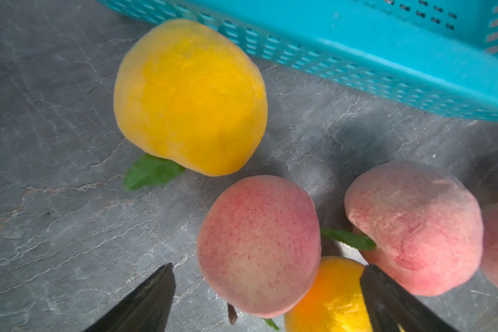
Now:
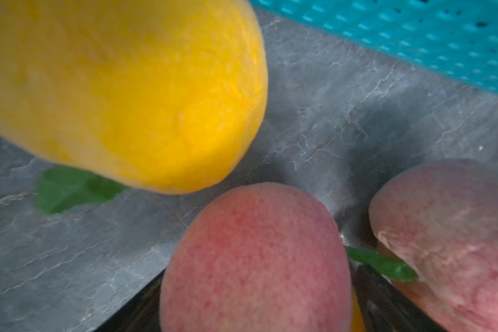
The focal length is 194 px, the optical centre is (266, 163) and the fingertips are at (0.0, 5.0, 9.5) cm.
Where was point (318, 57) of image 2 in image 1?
[304, 90]
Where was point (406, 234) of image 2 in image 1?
[363, 211]
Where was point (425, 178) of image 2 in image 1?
[377, 173]
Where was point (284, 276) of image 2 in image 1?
[274, 220]
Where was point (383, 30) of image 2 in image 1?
[352, 73]
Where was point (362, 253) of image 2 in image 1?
[339, 233]
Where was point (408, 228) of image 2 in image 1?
[364, 207]
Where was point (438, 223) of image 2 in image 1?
[381, 200]
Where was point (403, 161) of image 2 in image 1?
[372, 165]
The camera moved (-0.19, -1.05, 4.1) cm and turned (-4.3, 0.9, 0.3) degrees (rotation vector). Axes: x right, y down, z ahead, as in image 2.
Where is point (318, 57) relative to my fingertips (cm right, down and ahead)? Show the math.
In image 1: (304, 90)
Lens distortion: small
Corrected for the turn = (304, 90) rotated by (4.3, -0.9, -0.3) degrees = (302, 73)
Disparity in x = 302 - 318 = -16 px
Pixels from centre = 302 - 266 = 36 px
Depth = (focal length · move right - pixels from centre · move ahead) / disparity = (194 · (-0.19) - 36 · 4.1) / (-16) = (-36.86 - 147.6) / (-16) = -184.46 / (-16) = 11.5 cm
Right of the camera ≈ 3.1 cm
Down from the camera ≈ -5.8 cm
Offset = (right, down, depth) - fingertips = (3.1, -5.8, 11.5) - (0.0, 5.0, 9.5) = (3.1, -10.8, 2.0) cm
Between the fingers? no
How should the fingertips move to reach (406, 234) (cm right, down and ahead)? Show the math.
In image 1: (363, 211)
Lens distortion: small
Corrected for the turn = (363, 211) rotated by (4.3, -0.9, -0.3) degrees = (358, 195)
Disparity in x = 358 - 406 = -48 px
Pixels from centre = 358 - 266 = 92 px
Depth = (focal length · move right - pixels from centre · move ahead) / disparity = (194 · (-0.19) - 92 · 4.1) / (-48) = (-36.86 - 377.2) / (-48) = -414.06 / (-48) = 8.6 cm
Right of the camera ≈ 6.2 cm
Down from the camera ≈ 3.0 cm
Offset = (right, down, depth) - fingertips = (6.2, 3.0, 8.6) - (0.0, 5.0, 9.5) = (6.2, -2.0, -0.9) cm
Between the fingers? no
